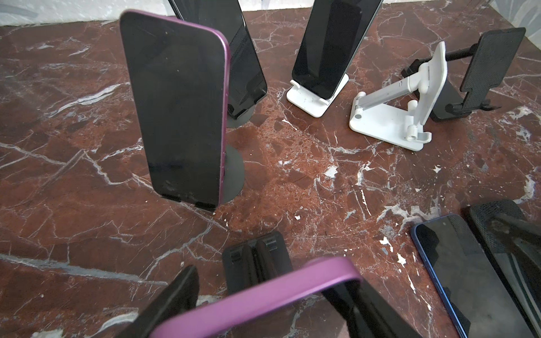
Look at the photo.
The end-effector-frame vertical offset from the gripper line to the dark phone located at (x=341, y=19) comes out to 13.3 cm up.
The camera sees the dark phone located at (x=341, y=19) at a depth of 22.1 cm.
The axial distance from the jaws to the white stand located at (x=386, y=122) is 22.7 cm.
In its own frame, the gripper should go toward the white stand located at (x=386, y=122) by 18.0 cm to the right and 1.5 cm up.
